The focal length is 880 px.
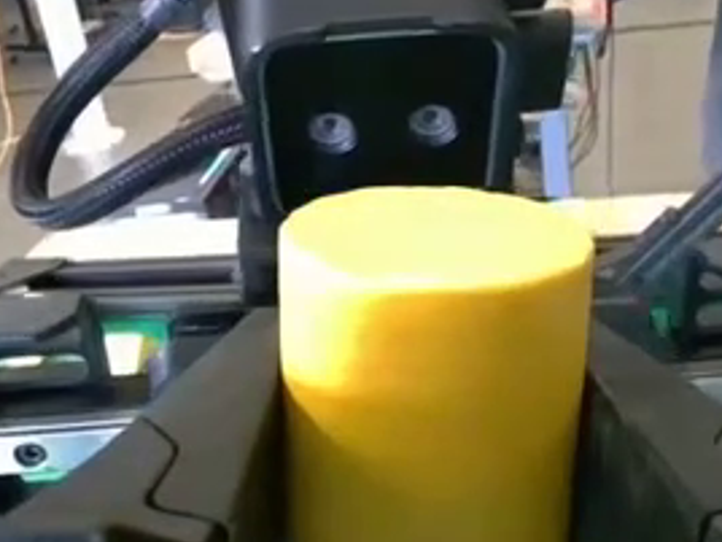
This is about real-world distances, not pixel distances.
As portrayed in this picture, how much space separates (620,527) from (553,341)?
0.67 inches

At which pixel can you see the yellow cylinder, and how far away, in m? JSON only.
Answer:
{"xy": [437, 384], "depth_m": 0.077}

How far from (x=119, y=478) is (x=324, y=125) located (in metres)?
0.097

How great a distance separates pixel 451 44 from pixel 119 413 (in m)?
0.089

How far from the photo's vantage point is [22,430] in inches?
6.22

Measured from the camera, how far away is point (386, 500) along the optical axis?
0.081 meters

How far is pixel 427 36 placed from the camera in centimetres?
14.0

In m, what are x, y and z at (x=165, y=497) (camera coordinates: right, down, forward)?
(-0.014, 0.016, 0.063)

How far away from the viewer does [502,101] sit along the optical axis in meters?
0.151

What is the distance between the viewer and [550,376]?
8.0 cm

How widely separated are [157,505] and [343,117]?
0.329 ft

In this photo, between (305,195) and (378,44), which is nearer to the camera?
(378,44)

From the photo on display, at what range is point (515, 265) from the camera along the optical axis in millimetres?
78

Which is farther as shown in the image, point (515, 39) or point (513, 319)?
point (515, 39)

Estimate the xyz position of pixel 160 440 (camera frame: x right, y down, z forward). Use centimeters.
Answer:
(-1.6, 1.4, 7.2)

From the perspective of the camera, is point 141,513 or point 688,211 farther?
point 688,211

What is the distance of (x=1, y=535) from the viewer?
36 millimetres

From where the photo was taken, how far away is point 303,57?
0.141 meters
